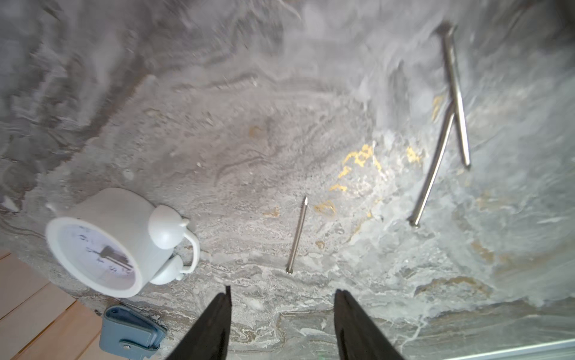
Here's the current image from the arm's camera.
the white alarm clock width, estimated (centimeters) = 11.2
